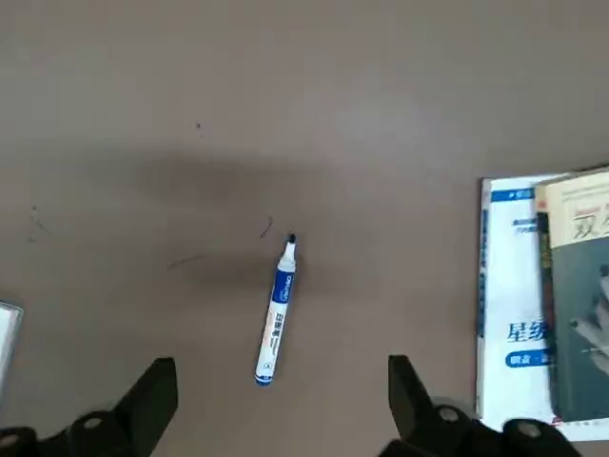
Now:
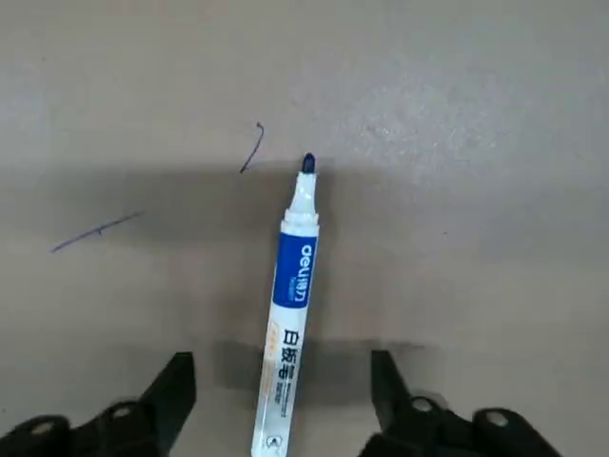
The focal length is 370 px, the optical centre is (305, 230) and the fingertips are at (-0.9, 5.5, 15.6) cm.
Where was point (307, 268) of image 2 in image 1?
[289, 286]
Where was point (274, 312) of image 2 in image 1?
[272, 305]
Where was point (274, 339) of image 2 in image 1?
[271, 317]
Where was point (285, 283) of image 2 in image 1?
[278, 292]
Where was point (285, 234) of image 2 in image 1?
[280, 270]
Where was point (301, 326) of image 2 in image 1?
[284, 312]
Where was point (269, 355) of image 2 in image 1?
[268, 325]
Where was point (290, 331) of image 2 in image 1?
[279, 314]
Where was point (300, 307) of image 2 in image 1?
[284, 303]
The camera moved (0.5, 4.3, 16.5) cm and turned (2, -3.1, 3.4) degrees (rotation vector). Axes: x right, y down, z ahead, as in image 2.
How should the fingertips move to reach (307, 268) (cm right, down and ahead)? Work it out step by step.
Same point in image 1: (289, 286)
Lens distortion: small
Without the rotation = (289, 286) rotated by (-2, 3.1, -3.4) degrees = (313, 300)
Parallax in y = 300 - 268 = 32 px
Pixels from centre = 300 - 230 = 70 px
Depth = (focal length * move down - pixels from centre * move ahead) / parallax = (370 * 4.3 - 70 * 16.5) / 32 = (1591 - 1155) / 32 = 436 / 32 = 13.6 cm
Right of the camera = (x - centre x) * depth / focal length = (307 - 305) * 13.6 / 370 = 0.1 cm
Down from the camera = (y - centre y) * depth / focal length = (268 - 230) * 13.6 / 370 = 1.4 cm
From the fingertips = (right, down, depth) - fingertips = (0.1, 1.4, 13.6) - (-0.9, 5.5, 15.6) = (1.0, -4.1, -2.0) cm
Is that point where the fingertips would close? no
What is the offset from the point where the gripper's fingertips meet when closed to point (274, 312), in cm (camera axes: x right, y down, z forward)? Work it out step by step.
Same point in image 1: (272, 305)
Lens distortion: small
Without the rotation = (272, 305) rotated by (-2, 3.1, -3.4) degrees = (297, 320)
Parallax in x = 297 - 274 = 23 px
Pixels from centre = 297 - 305 = -8 px
Depth = (focal length * move right - pixels from centre * move ahead) / parallax = (370 * 0.5 - (-8) * 16.5) / 23 = (185 - (-132)) / 23 = 317 / 23 = 13.8 cm
Right of the camera = (x - centre x) * depth / focal length = (274 - 305) * 13.8 / 370 = -1.2 cm
Down from the camera = (y - centre y) * depth / focal length = (312 - 230) * 13.8 / 370 = 3.1 cm
From the fingertips = (right, down, depth) - fingertips = (-1.2, 3.1, 13.8) - (-0.9, 5.5, 15.6) = (-0.3, -2.4, -1.8) cm
Is that point where the fingertips would close? no
